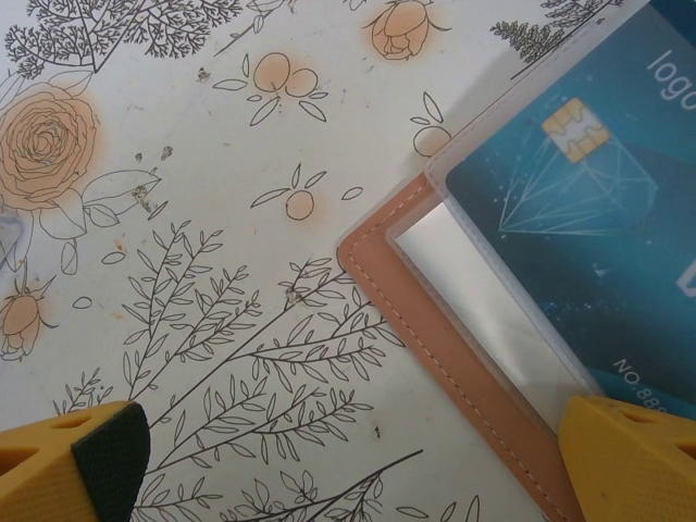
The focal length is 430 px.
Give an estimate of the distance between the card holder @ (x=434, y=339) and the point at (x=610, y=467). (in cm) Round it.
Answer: 4cm
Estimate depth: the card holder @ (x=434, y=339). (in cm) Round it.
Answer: 10cm
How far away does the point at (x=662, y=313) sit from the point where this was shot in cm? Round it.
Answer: 8cm
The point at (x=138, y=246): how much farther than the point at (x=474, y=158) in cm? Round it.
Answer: 3cm
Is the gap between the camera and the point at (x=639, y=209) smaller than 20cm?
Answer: yes
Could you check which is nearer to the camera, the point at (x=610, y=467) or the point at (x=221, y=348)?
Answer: the point at (x=610, y=467)
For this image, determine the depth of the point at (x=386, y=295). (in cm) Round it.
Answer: 11cm
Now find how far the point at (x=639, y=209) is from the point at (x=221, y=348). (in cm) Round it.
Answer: 10cm
